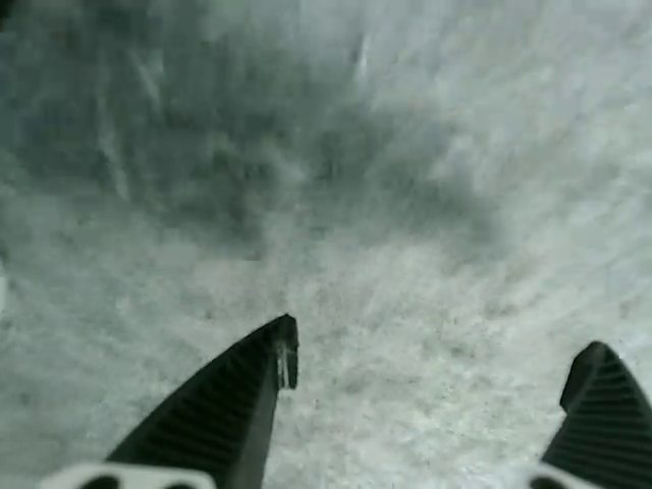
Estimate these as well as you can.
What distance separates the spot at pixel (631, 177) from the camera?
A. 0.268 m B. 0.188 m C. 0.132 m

C. 0.132 m

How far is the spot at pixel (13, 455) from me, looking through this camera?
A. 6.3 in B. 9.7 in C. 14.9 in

A. 6.3 in

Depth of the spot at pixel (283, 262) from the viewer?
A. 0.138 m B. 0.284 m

A. 0.138 m

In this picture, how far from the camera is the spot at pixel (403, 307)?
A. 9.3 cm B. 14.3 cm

B. 14.3 cm

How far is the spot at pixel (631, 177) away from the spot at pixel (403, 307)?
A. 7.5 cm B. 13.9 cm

A. 7.5 cm

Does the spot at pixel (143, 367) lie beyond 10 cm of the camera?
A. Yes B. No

A. Yes

